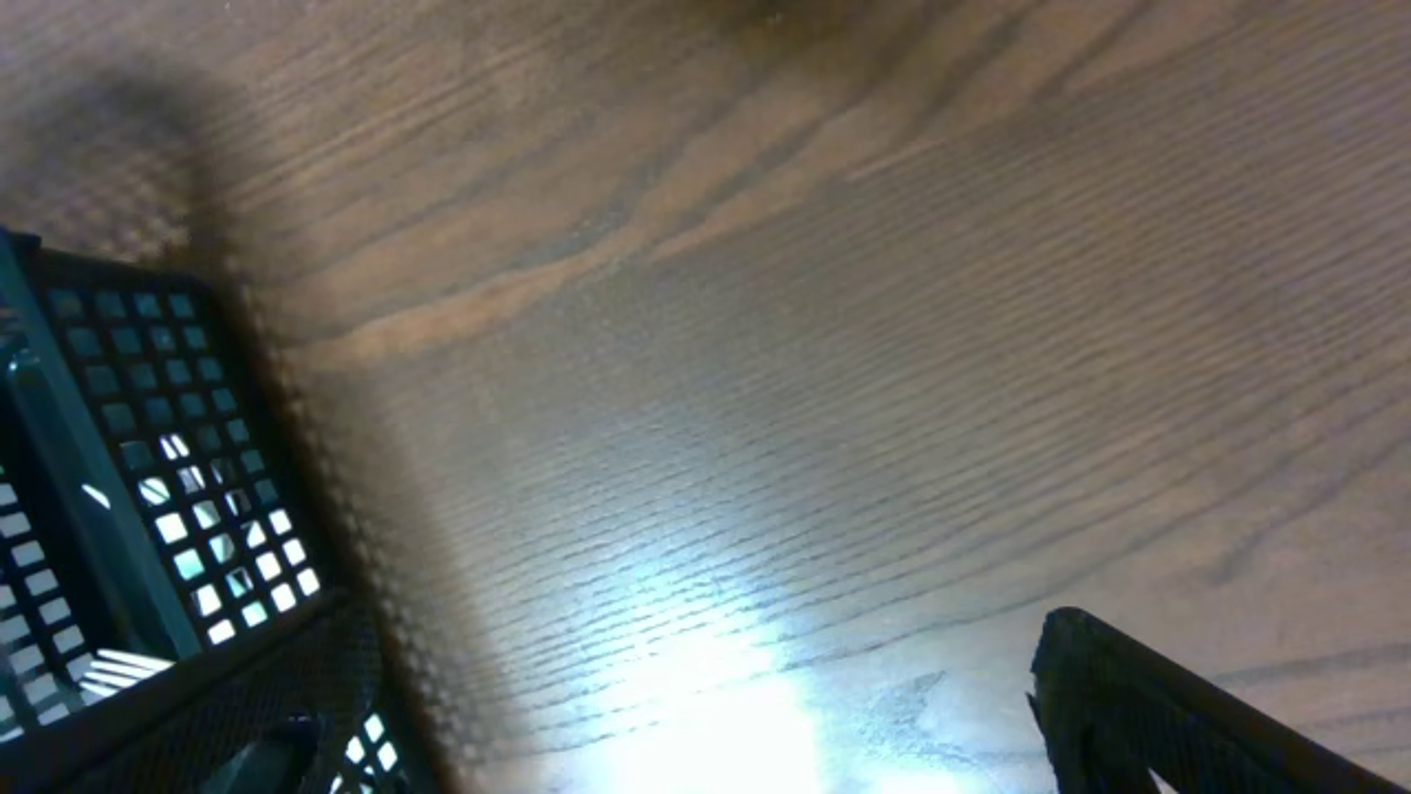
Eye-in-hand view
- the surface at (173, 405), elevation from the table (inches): 2.0
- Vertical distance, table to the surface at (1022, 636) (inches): 0.0
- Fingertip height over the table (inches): 6.7
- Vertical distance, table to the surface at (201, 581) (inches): 2.8
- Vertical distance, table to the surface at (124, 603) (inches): 0.7
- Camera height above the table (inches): 10.2
